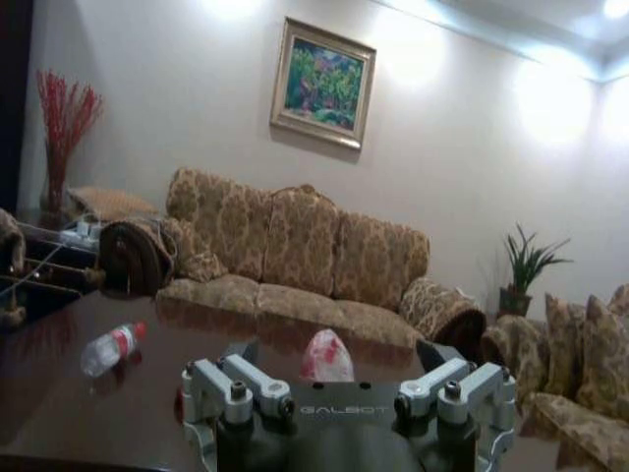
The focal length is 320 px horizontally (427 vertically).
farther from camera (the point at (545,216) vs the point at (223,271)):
the point at (545,216)
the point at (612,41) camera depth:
3.03 meters
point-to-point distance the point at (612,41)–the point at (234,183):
3.64 meters
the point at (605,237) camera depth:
3.24 meters
